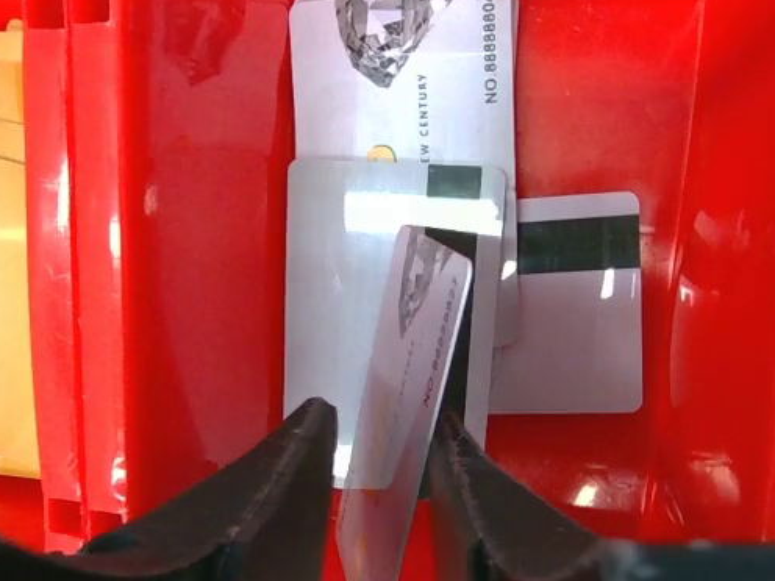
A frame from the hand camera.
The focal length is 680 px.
| side shift to align with the silvery VIP card seen at (x=402, y=50) (centimeters; count right as positive) | 0.5 |
| sensor-to-silvery VIP card seen at (x=402, y=50) distance (centimeters) | 15.8 |
